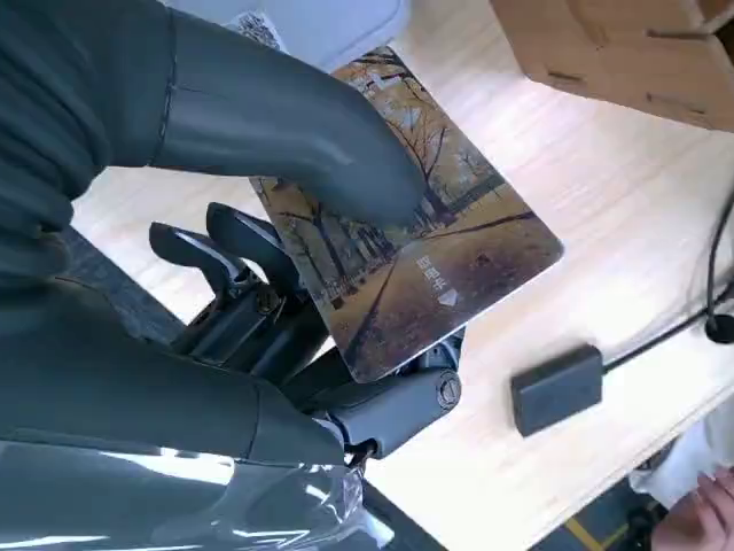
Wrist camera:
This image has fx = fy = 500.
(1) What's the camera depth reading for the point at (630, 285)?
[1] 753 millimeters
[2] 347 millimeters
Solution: 2
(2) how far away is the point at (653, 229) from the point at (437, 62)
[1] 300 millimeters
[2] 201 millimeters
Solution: 2
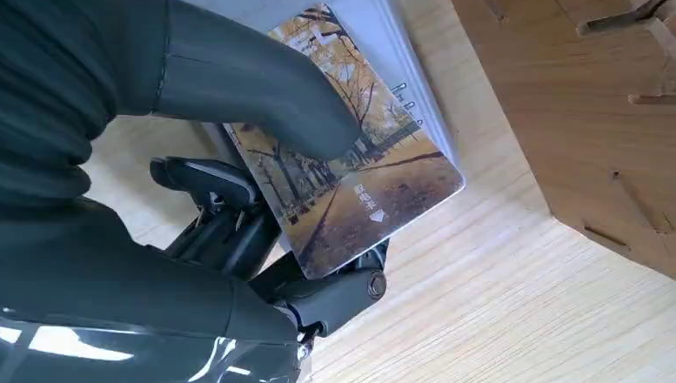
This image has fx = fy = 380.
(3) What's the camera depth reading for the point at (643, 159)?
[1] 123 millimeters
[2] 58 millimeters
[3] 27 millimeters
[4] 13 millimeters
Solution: 1
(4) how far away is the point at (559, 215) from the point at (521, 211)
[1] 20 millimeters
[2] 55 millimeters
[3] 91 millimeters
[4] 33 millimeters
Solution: 1
